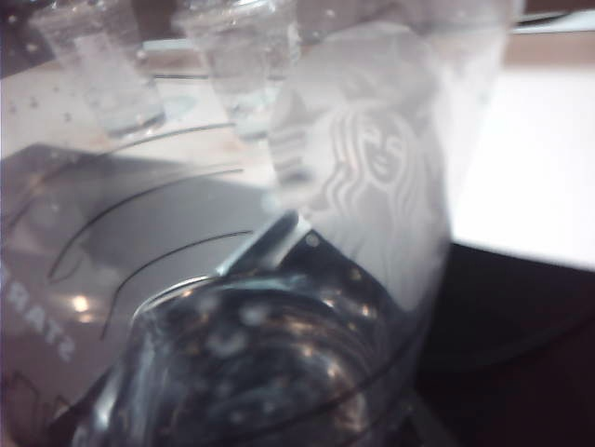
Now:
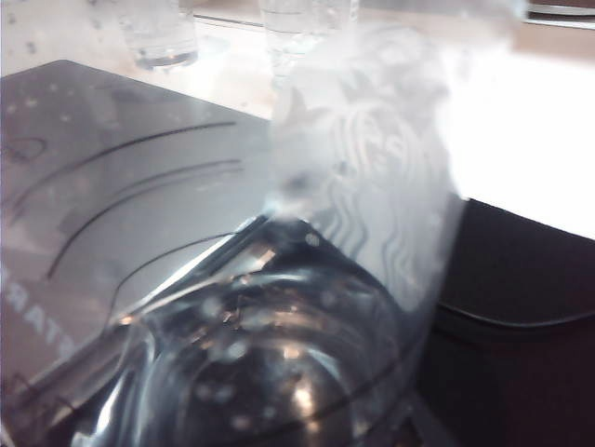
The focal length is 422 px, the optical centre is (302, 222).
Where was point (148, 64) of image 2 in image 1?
[119, 133]
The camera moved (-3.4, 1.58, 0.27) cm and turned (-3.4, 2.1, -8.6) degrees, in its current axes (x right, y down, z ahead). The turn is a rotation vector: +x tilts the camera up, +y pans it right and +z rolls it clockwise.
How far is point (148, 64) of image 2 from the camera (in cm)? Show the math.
In image 1: (119, 133)
Lens distortion: small
Without the rotation = (119, 133) rotated by (3.4, -2.1, 8.6) degrees = (115, 76)
Parallax in x = 115 − 148 = -33 px
Pixels from centre = 115 − 302 = -187 px
Depth = (focal length × move right − pixels from centre × move ahead) ÷ parallax = (422 × (-3.4) − (-187) × 0.27) ÷ (-33) = (-1434.8 − (-50.49)) ÷ (-33) = -1384.31 ÷ (-33) = 41.9 cm
